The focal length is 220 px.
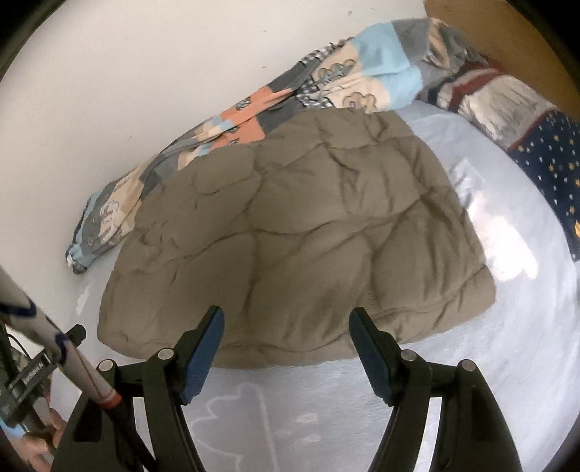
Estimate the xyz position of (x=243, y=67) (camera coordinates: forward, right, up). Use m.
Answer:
(0.666, -0.177, 0.738)

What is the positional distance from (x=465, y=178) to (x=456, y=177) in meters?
0.02

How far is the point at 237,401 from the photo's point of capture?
199 millimetres

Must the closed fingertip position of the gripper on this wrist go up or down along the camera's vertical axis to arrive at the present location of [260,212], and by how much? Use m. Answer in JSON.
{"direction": "up", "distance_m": 0.072}

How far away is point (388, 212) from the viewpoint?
18.7cm

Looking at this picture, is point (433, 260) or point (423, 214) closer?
point (433, 260)

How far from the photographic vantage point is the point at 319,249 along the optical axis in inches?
7.04

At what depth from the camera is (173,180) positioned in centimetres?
29.9

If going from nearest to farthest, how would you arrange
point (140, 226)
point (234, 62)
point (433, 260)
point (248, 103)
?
point (433, 260) → point (140, 226) → point (248, 103) → point (234, 62)

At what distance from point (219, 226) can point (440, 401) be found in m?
0.28

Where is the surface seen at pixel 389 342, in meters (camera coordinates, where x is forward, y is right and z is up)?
(0.079, 0.042, -0.038)

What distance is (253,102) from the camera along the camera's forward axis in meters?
0.51

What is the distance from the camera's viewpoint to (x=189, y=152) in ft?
1.70

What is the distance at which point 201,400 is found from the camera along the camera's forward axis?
20.8cm

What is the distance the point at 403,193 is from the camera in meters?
0.19

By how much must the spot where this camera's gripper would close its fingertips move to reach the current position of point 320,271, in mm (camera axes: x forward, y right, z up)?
(42, 25, 20)

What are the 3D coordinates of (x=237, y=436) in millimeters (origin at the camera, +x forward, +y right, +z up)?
(172, -52, -199)

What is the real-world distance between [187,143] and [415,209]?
1.911 ft

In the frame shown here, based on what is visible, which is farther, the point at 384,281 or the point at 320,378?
the point at 320,378

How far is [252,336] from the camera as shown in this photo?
0.536 ft

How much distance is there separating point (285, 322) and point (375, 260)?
8.6cm

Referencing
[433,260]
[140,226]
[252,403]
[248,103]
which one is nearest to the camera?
[433,260]

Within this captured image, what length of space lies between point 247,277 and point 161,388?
0.13m

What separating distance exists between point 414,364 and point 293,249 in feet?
0.43

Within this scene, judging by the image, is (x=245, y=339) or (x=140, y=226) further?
(x=140, y=226)

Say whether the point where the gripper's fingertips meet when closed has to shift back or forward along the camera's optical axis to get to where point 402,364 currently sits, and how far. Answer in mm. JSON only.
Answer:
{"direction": "back", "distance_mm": 63}

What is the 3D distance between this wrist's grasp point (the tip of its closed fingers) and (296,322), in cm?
3.4
